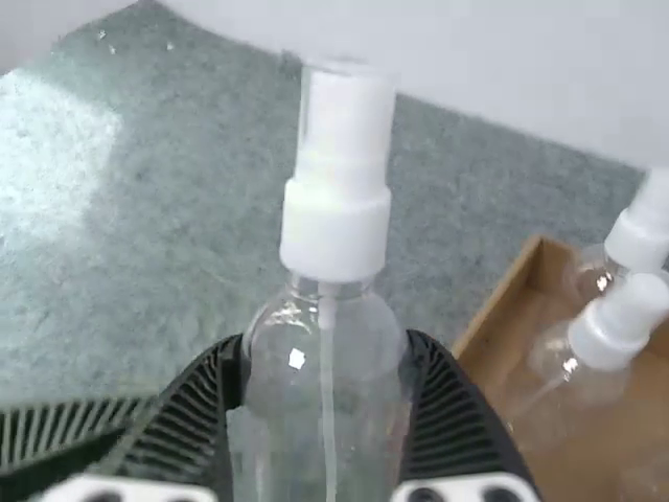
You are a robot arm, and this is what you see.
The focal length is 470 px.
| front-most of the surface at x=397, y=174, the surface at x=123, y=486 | The surface at x=123, y=486 |
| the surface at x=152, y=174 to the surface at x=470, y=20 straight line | 0.285 m |
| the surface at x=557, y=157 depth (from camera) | 0.385 m |
